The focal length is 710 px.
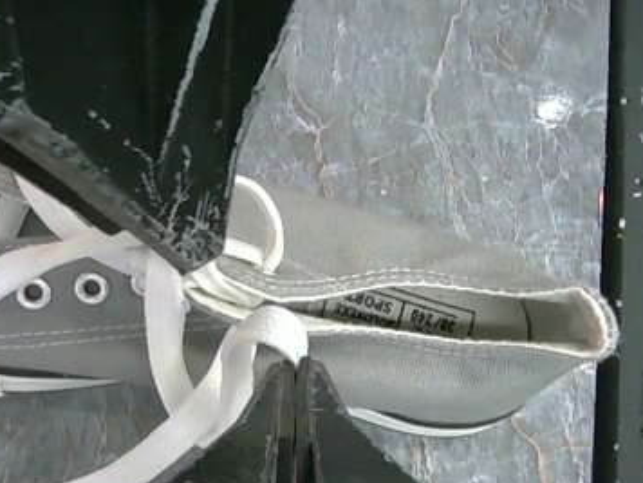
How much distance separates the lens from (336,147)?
27.4cm

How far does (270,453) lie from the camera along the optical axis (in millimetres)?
94

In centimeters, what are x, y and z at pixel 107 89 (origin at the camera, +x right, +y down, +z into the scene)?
(-3.5, -2.5, 11.6)

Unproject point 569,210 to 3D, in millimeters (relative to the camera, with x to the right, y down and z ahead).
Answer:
(97, -12, 279)

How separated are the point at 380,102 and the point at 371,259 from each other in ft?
0.314

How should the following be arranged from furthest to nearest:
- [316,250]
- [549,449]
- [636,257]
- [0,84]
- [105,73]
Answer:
[636,257] > [549,449] > [316,250] > [105,73] > [0,84]

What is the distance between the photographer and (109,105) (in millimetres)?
118

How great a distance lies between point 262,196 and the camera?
186 mm

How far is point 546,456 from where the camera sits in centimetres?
24.9

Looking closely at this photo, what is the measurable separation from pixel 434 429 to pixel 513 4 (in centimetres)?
18.4

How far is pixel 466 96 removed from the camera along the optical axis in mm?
288

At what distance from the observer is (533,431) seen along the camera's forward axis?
0.251m

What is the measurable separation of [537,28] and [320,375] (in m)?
0.221

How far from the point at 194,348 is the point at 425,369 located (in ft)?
0.213

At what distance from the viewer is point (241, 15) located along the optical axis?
13.5 centimetres

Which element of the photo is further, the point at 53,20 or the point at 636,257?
the point at 636,257

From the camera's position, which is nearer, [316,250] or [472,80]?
[316,250]

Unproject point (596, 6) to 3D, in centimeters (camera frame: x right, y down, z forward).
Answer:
(11.7, -10.0, 31.0)

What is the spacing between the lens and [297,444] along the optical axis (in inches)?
3.94

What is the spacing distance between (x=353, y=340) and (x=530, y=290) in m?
0.051

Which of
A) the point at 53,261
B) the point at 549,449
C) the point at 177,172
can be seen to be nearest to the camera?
the point at 177,172

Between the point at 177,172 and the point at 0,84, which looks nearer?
the point at 0,84

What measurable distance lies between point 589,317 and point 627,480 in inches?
3.98
